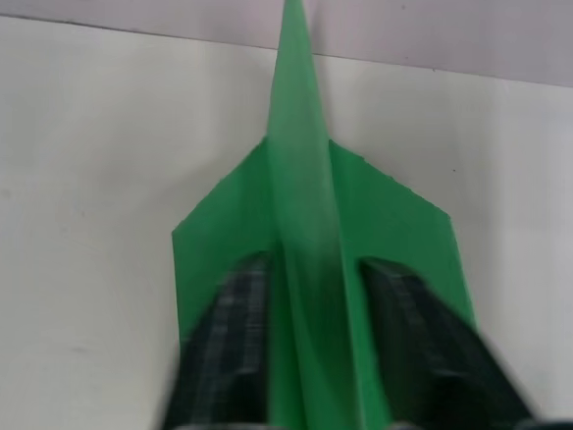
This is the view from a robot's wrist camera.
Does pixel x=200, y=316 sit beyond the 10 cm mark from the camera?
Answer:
no
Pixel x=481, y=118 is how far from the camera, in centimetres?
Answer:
Close to 14.6 cm.
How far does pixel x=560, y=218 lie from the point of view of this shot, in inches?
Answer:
That's 5.5 in.
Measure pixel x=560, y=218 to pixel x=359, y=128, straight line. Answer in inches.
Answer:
It comes to 3.3 in.
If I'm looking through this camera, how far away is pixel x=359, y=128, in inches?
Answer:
It's about 5.3 in away.
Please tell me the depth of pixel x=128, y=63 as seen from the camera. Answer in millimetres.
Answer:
I'd estimate 131 mm.
